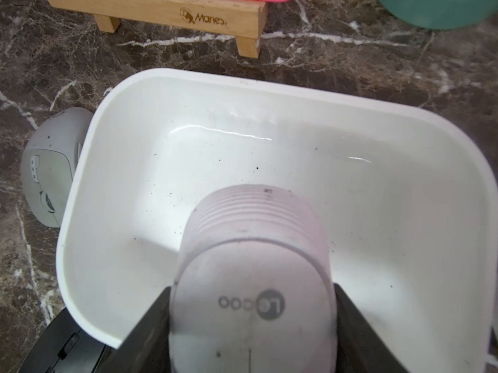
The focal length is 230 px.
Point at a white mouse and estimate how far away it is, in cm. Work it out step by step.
Position in the image: (52, 151)
Edge pixels: (34, 214), (65, 110)
Apparent size = sqrt((65 - 34)**2 + (214 - 110)**2) = 109 px
Physical size ~ 9.4 cm
Depth = focal length * physical size / apparent size = 230 * 9.4 / 109 = 19.8 cm
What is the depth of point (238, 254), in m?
0.07
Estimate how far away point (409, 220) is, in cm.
17.7
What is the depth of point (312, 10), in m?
0.22
